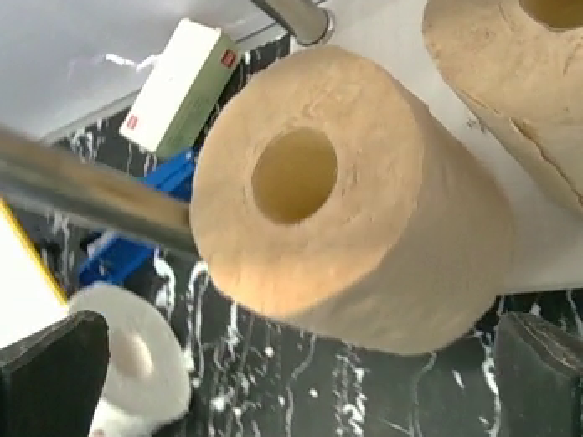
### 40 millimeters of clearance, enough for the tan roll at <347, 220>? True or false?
False.

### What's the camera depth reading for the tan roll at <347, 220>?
241 millimeters.

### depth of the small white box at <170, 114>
528 millimeters.

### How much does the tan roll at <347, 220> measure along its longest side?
148 millimeters.

